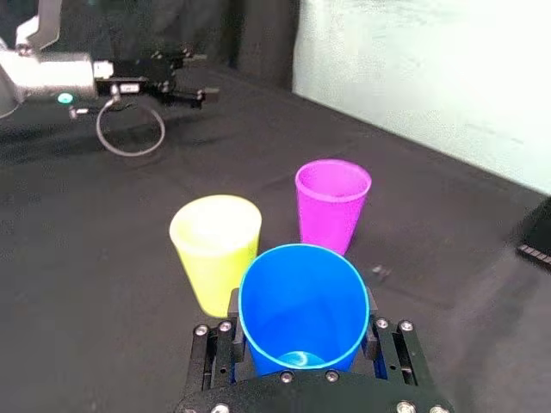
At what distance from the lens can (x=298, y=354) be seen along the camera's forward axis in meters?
0.21

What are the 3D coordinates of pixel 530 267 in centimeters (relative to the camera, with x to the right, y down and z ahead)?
(24.3, 5.3, 32.4)

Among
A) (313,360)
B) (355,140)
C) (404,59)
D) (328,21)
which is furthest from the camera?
(328,21)

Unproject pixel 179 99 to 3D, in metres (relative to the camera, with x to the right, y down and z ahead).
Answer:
(-0.127, -0.144, 0.432)

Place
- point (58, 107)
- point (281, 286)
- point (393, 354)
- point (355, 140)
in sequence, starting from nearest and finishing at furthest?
point (393, 354) → point (281, 286) → point (355, 140) → point (58, 107)

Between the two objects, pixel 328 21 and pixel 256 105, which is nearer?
pixel 256 105

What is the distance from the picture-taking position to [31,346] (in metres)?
0.25

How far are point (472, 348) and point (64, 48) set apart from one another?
0.88 meters

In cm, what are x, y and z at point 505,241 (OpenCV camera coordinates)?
(23.8, 3.1, 35.3)

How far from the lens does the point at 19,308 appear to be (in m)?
0.28

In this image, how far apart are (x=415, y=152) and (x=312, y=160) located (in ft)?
0.53

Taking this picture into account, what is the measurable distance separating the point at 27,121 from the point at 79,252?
0.39 m

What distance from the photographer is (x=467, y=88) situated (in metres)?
0.69

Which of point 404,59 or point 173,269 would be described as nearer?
point 173,269

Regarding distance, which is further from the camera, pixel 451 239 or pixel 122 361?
pixel 451 239

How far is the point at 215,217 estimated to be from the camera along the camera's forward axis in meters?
0.26

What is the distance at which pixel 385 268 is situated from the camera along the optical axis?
320mm

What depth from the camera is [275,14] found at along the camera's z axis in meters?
0.86

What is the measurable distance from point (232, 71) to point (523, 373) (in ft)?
2.63

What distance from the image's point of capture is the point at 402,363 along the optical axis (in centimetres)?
14.7

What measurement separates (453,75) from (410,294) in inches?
23.38

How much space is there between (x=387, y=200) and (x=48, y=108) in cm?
61.7

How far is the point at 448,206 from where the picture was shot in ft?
1.31
